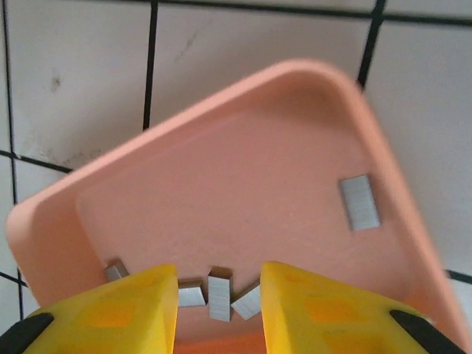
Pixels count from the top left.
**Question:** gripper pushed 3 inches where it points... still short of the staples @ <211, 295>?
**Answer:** no

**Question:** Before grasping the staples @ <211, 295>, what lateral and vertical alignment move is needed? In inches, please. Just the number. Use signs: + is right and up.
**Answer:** -0.1, -2.9

